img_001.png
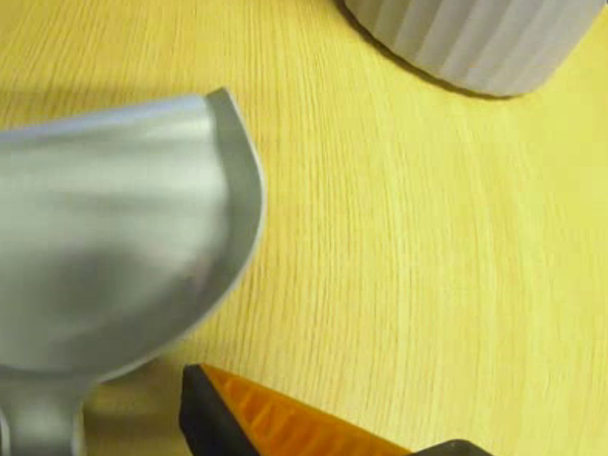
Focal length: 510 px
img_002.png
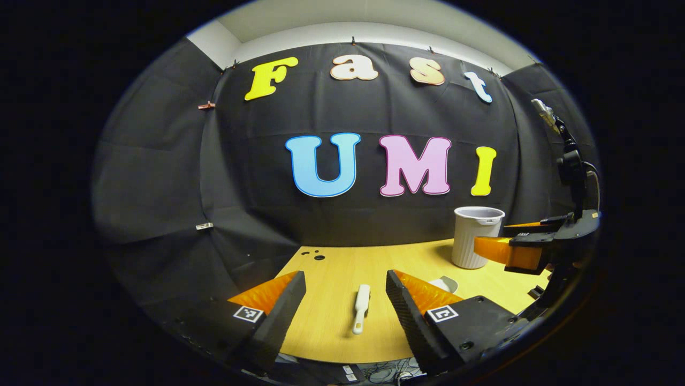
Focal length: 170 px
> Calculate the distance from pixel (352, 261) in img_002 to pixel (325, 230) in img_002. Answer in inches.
Around 8.8 inches, point to point.
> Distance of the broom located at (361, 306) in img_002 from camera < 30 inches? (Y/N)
Y.
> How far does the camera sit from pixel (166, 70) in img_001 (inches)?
Maybe 11.0 inches.
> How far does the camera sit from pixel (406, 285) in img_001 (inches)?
That's 10.4 inches.
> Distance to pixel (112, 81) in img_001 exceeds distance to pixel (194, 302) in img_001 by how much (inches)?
Looks like 1.9 inches.
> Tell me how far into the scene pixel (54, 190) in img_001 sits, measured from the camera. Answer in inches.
It's about 8.7 inches away.
